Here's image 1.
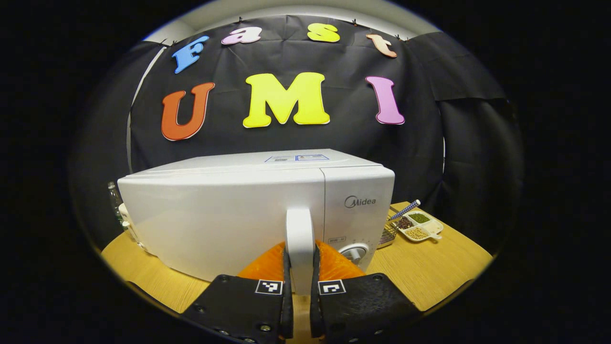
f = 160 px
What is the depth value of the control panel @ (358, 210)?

The depth is 0.132 meters.

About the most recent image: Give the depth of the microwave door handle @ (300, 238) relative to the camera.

I'd say 0.107 meters.

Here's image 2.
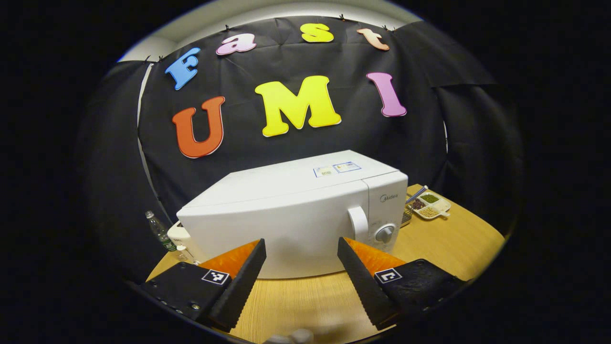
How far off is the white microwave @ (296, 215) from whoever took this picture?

That's 0.193 meters.

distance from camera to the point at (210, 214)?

The point at (210, 214) sits about 0.187 meters away.

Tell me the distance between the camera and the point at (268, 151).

The camera is 0.627 meters from the point at (268, 151).

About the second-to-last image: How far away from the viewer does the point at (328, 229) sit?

Looks like 0.135 meters.

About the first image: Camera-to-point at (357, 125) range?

Close to 0.599 meters.

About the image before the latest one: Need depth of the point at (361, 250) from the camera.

0.141 meters, roughly.

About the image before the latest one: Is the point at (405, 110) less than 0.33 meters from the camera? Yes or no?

No.

